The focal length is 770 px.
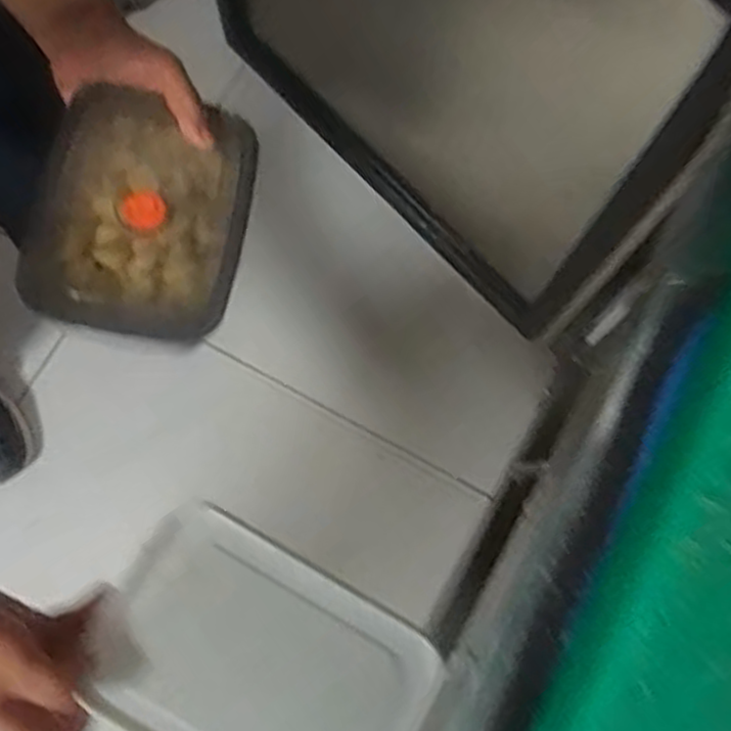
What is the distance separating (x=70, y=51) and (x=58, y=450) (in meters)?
0.644

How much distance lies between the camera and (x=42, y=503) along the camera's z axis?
1003mm

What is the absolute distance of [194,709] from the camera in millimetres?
488

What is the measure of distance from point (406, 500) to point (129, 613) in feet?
1.860

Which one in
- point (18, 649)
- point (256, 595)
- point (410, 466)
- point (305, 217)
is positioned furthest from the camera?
point (305, 217)

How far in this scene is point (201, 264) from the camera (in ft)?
1.740

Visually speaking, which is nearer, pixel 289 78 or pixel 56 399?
pixel 289 78

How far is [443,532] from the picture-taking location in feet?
3.292

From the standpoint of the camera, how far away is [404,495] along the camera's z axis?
1.025 metres

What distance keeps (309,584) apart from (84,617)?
0.146 metres

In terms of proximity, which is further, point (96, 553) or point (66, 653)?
point (96, 553)

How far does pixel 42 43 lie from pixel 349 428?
2.100ft

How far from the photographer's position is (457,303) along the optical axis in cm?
113.0

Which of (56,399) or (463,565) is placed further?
(56,399)

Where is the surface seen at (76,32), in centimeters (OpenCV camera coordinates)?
(-19.5, -22.5, 52.6)

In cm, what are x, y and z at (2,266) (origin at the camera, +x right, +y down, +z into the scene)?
(-51.1, -14.0, 108.9)

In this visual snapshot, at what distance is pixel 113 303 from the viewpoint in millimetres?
493

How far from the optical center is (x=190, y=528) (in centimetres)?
50.6

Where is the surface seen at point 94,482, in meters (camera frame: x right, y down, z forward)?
(-0.365, 0.157, 1.036)

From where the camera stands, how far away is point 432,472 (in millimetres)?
1029

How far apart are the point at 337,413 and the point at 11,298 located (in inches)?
19.16

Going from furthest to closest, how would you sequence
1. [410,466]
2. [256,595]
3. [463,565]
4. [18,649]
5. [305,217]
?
[305,217] > [410,466] > [463,565] > [256,595] > [18,649]

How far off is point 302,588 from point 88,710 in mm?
151
